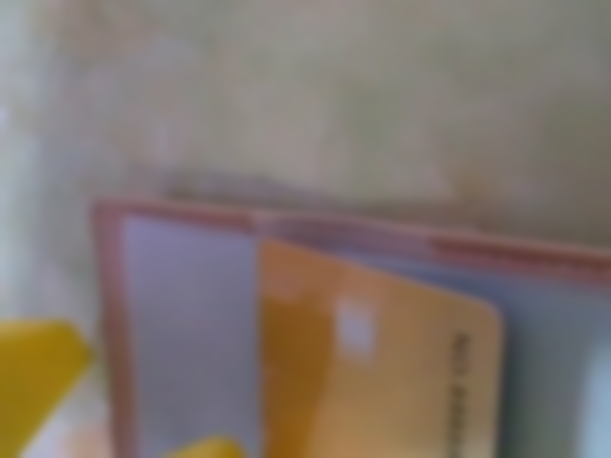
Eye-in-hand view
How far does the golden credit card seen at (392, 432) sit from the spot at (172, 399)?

0.070 meters.

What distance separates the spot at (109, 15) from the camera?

0.188 meters.

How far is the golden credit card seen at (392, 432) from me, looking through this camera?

0.115 meters.

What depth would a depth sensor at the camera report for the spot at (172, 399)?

0.171 meters.

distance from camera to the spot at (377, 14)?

0.118 meters.

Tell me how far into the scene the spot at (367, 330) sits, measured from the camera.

0.118 meters.

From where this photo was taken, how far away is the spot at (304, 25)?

0.132 meters.

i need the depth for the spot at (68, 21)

0.206 meters.

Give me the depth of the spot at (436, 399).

0.108 meters.

